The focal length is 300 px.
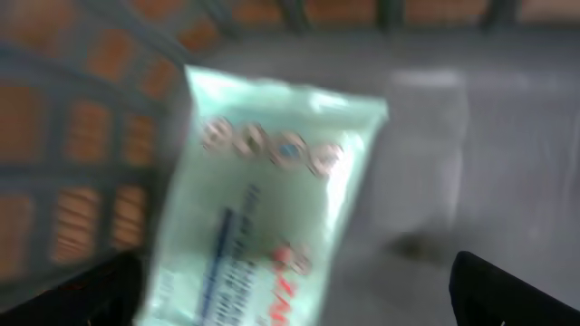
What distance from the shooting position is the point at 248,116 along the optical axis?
12.3 cm

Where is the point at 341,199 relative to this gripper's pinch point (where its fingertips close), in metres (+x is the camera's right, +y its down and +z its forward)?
(0.020, -0.020, 0.018)

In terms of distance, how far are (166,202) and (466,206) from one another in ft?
0.430

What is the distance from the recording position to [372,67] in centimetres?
12.5

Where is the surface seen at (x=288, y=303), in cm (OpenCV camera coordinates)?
(-0.1, 5.3, 11.2)

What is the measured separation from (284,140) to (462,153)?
7.3cm

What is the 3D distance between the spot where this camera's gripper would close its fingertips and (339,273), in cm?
4.2

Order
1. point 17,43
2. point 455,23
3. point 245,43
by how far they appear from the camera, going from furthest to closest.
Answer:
point 245,43, point 455,23, point 17,43

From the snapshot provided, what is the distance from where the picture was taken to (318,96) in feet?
0.415

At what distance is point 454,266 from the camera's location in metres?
0.087

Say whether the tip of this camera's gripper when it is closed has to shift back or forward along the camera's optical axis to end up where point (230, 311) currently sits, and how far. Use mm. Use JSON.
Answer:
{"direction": "forward", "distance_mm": 19}

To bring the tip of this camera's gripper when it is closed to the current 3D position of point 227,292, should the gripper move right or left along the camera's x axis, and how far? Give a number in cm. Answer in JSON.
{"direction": "left", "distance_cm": 2.4}

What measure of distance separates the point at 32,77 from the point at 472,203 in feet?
0.521

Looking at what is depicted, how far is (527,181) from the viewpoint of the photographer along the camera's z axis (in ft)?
0.369

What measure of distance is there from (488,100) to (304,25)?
0.262 ft

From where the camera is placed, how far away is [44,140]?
93 millimetres

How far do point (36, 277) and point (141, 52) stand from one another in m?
0.086

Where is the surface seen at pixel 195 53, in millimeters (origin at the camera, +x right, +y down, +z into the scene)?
(-43, -49, 130)

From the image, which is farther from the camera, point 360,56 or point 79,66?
point 360,56

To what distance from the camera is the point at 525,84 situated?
0.372ft

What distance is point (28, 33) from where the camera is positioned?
0.272 ft

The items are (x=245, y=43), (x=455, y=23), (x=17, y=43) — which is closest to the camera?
(x=17, y=43)

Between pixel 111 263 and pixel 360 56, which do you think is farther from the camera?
pixel 360 56

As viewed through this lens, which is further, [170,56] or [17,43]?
[170,56]

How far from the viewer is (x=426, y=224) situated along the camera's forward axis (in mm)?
121

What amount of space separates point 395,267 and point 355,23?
101 mm

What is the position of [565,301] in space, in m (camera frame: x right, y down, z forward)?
(0.101, 0.051, 0.108)
